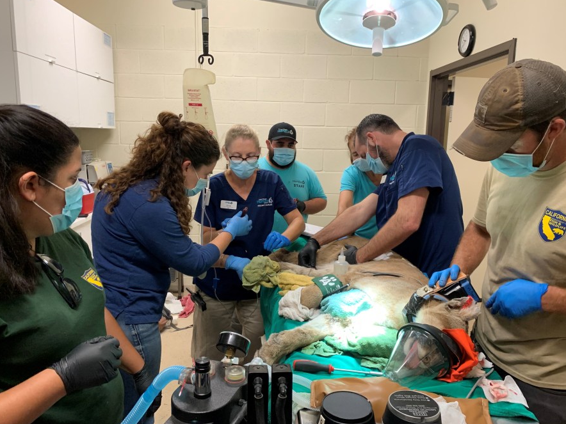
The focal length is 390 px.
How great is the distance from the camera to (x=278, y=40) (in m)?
3.68

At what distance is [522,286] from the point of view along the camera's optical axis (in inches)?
44.8

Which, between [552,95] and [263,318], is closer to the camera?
[552,95]

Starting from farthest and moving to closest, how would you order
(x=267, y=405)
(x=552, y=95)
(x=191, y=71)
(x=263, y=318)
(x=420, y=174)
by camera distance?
(x=191, y=71) → (x=263, y=318) → (x=420, y=174) → (x=552, y=95) → (x=267, y=405)

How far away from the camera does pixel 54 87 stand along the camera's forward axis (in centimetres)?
282

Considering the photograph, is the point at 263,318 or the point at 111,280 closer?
the point at 111,280

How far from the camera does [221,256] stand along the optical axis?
200cm

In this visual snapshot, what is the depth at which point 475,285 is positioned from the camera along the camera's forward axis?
10.9ft

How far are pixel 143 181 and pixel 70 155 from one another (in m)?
0.51

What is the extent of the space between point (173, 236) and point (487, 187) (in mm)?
1223

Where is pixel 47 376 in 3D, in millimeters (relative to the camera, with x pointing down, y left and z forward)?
(354, 504, 828)

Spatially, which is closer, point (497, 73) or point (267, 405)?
point (267, 405)

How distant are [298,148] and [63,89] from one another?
2.06 metres

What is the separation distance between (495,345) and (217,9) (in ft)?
11.6

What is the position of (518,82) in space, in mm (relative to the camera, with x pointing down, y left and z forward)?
(-373, -680, 1108)

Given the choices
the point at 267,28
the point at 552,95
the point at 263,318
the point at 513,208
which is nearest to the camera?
the point at 552,95

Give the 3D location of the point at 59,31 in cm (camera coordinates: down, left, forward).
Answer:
(-135, 166, 288)

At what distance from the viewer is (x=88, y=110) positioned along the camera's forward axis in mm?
3260

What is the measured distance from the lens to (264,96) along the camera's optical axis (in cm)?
376

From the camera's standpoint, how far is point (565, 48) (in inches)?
82.4

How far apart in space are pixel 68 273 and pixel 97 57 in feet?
9.68

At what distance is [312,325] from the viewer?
1.33 m

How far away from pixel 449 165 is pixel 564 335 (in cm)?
87
